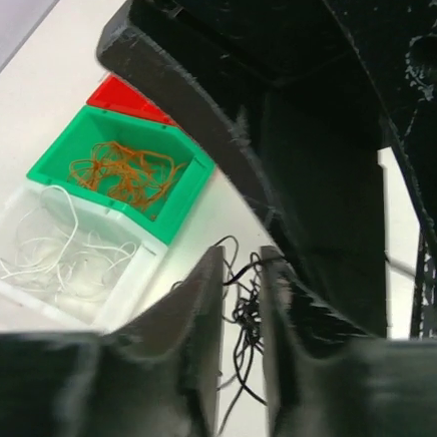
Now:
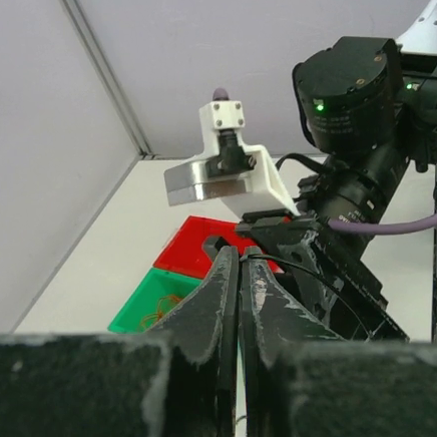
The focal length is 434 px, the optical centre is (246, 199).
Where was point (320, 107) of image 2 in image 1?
moved
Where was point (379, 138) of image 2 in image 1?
moved
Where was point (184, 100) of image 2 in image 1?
out of view
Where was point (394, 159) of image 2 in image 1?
moved
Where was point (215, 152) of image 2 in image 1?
moved
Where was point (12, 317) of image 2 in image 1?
out of view
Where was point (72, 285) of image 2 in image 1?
out of view
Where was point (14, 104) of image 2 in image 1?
out of view
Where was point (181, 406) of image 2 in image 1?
on the gripper
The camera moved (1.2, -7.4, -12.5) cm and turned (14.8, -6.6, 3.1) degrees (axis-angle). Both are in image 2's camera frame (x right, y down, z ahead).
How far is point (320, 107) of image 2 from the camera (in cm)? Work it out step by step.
Match in image 1: it moved, so can't triangulate
Depth by eye ≈ 25.7 cm
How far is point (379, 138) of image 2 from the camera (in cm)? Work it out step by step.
Match in image 1: it moved, so can't triangulate
Depth by eye ≈ 27.3 cm
